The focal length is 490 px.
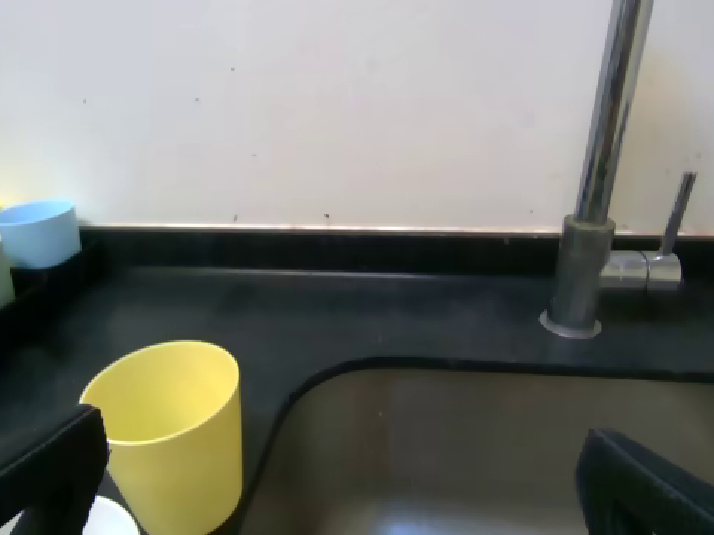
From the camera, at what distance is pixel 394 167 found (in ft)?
1.546

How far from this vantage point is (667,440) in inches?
14.62

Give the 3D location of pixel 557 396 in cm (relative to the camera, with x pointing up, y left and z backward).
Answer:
(-9.7, -15.1, -37.1)

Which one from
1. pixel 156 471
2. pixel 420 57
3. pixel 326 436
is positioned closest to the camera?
pixel 156 471

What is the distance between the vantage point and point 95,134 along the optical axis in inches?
19.27

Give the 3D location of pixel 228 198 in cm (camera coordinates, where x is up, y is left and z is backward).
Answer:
(7.2, 13.4, -50.1)

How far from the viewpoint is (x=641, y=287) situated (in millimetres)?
391

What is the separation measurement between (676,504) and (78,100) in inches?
21.98

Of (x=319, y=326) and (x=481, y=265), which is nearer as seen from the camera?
(x=319, y=326)

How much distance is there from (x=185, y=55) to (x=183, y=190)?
0.131m

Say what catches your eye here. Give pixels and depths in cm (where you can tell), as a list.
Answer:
- faucet [604, 164]: 36.3 cm
- yellow cup [164, 431]

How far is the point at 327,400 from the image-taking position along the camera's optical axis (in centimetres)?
35.4

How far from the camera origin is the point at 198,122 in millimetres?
473

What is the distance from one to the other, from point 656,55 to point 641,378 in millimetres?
273

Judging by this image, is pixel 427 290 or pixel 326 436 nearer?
pixel 326 436

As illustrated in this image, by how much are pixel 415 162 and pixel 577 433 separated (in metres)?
0.270

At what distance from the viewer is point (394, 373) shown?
14.55 inches

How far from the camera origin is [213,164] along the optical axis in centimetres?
48.8
